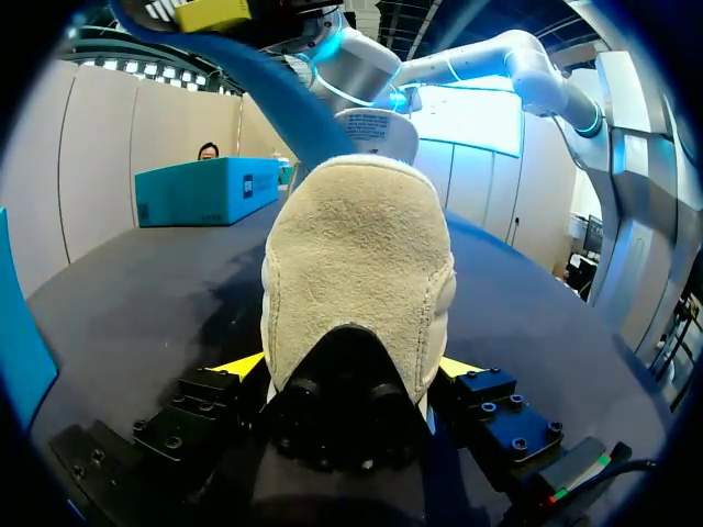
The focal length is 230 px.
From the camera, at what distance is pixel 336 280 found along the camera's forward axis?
7.7 centimetres

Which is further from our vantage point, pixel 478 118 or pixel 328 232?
pixel 478 118

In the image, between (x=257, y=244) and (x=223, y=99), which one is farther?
(x=223, y=99)

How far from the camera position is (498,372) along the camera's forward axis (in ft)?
0.243

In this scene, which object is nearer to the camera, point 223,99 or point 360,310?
point 360,310

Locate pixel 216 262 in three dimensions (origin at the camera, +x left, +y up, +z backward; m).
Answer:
(0.172, 0.008, -0.268)

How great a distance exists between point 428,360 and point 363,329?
2.9 centimetres

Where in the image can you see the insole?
(274, 98)

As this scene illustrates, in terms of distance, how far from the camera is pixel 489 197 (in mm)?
1866

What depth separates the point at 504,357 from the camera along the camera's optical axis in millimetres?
150

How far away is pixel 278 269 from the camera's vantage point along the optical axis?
0.081 m

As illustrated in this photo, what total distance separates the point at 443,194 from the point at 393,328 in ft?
7.558

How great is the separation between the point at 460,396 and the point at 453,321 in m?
0.137

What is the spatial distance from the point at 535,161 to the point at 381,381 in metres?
2.765

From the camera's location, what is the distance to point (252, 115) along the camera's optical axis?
2163 millimetres

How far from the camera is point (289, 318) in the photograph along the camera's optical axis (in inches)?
3.07

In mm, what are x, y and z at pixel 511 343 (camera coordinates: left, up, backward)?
(-146, -67, -165)

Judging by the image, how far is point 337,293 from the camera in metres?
0.076
